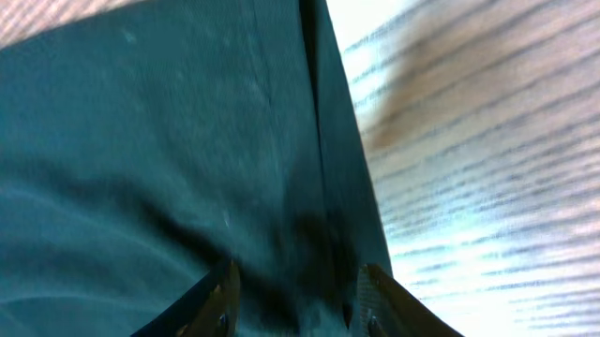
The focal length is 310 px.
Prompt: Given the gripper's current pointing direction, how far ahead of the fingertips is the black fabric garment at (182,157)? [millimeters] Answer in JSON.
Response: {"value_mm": 59}

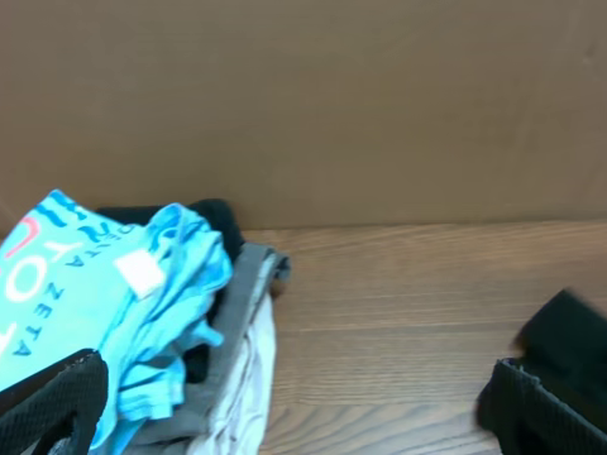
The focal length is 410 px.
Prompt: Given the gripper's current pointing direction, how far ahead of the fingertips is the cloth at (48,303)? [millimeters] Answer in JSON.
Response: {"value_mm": 190}

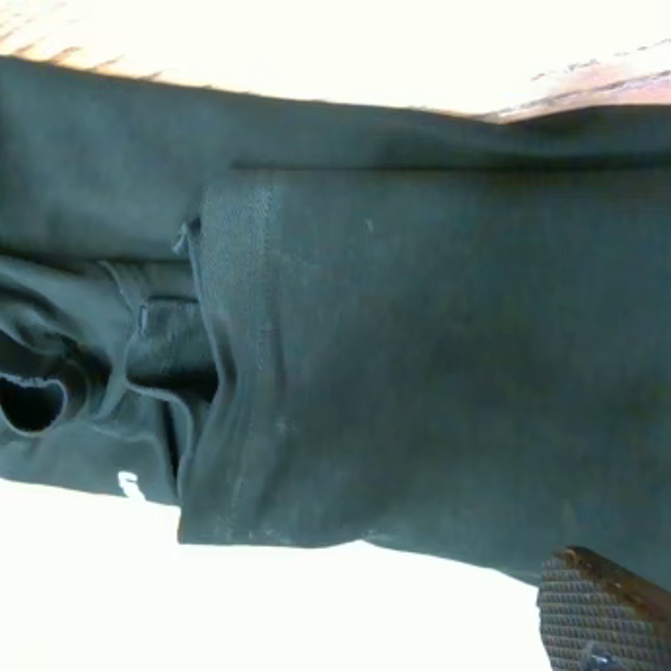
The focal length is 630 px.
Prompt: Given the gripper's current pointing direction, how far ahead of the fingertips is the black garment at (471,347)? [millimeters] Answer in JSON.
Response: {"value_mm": 116}

